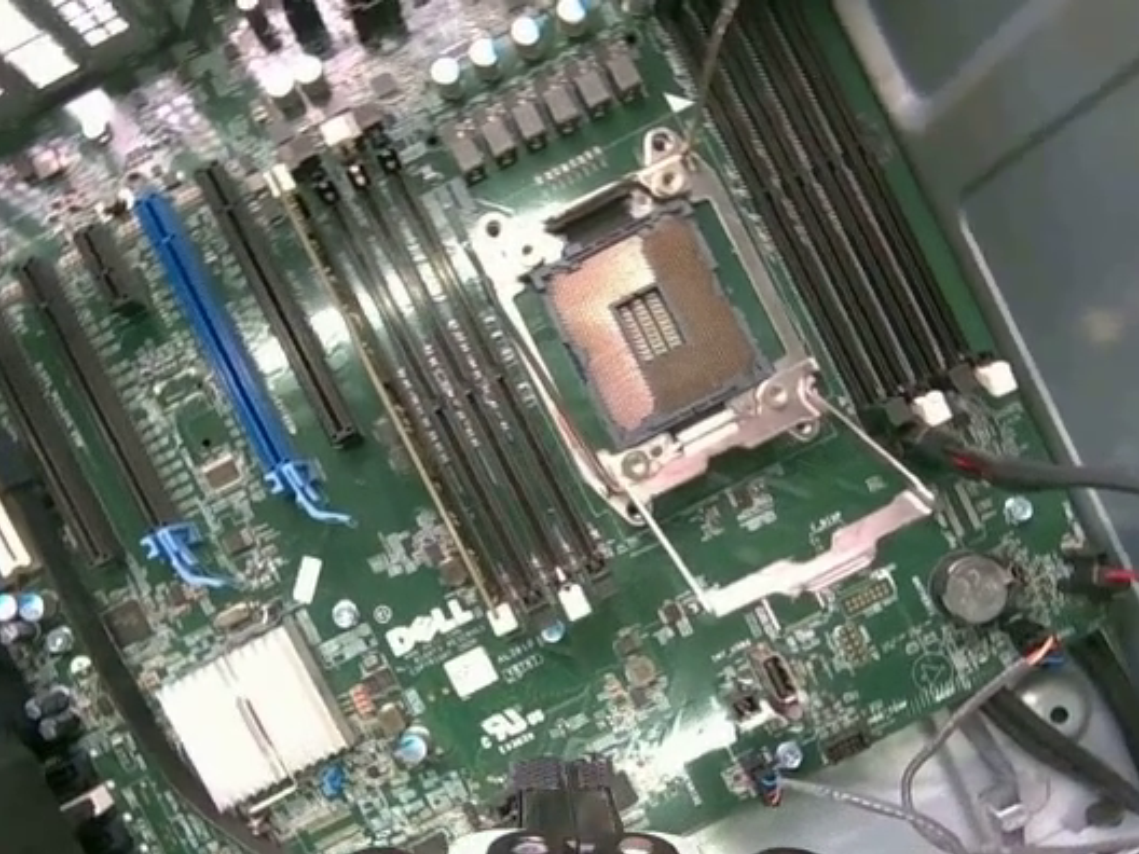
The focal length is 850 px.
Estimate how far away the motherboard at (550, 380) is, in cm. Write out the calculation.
Physical size ≈ 31.1 cm
Edges: (8, 650), (922, 196)
Size in pixels = √((922 − 8)² + (650 − 196)²) = 1021 px
Depth = focal length × physical size / size in pixels = 850 × 31.1 / 1021 = 25.9 cm
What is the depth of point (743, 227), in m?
0.25
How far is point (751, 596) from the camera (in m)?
0.20
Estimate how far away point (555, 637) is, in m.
0.25
